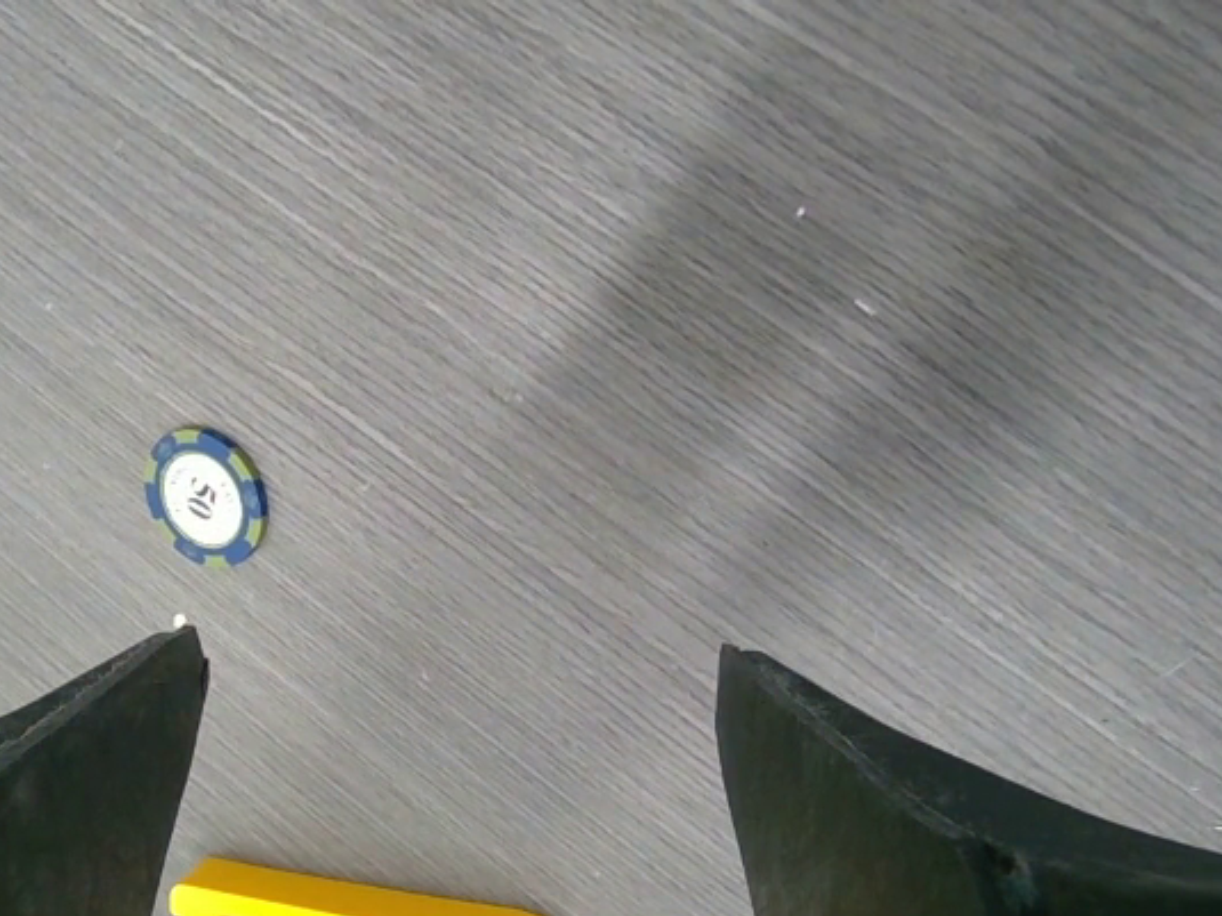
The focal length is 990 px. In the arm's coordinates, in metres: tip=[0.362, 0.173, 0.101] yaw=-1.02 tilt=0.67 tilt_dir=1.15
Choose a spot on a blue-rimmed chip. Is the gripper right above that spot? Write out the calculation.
Blue-rimmed chip: at (202, 478)
Spot straight below the gripper: (617, 507)
Offset right in the image ≈ -0.115 m
Offset up in the image ≈ -0.007 m, after correcting for the viewing angle (in raw pixels, the point is above the landing spot)
Image right, in the arm's axes = (cos(yaw), sin(yaw)) = (cos(-1.02), sin(-1.02)) = (0.523, -0.852)
Image up, in the arm's axes = (-sin(yaw), cos(yaw)) = (0.852, 0.523)
Move = offset right × image right + offset up × image up = -0.115 × (0.523, -0.852) + (-0.007) × (0.852, 0.523) = (-0.066, 0.094) m
Target = tip + move = (0.362, 0.173) + (-0.066, 0.094) = (0.296, 0.267) m
Distance to move = √((-0.066)² + 0.094²) = 0.115 m
Lined up (within 0.02 m)? 0.115 ≥ 0.02, so no
